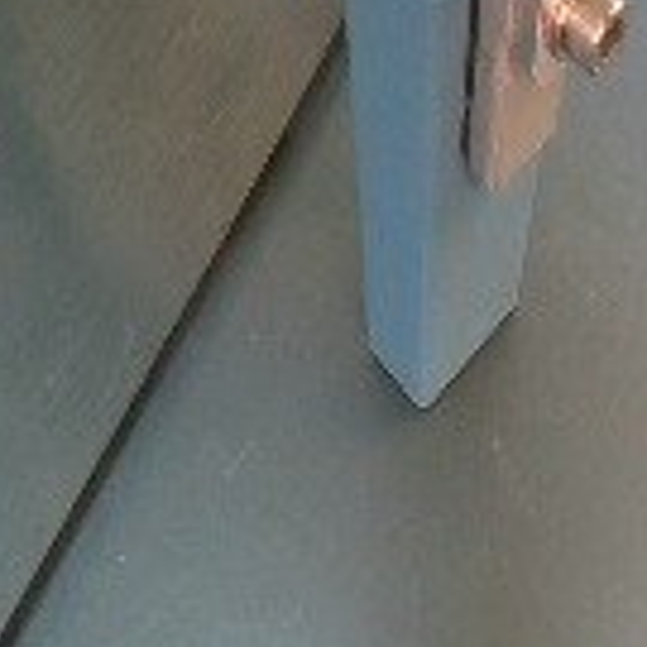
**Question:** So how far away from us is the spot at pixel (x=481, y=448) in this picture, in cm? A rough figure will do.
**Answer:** About 19 centimetres from the camera.

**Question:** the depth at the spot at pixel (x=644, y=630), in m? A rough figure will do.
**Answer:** The camera is 0.17 metres from the spot at pixel (x=644, y=630).

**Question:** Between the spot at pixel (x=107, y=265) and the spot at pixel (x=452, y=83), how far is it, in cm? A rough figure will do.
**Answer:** Looks like 10 centimetres.

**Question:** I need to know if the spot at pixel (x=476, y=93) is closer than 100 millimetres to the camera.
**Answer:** no

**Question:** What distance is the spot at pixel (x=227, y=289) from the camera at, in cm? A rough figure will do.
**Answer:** That's 22 centimetres.

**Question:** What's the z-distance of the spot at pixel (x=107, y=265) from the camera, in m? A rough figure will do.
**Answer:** 0.20 metres or so.

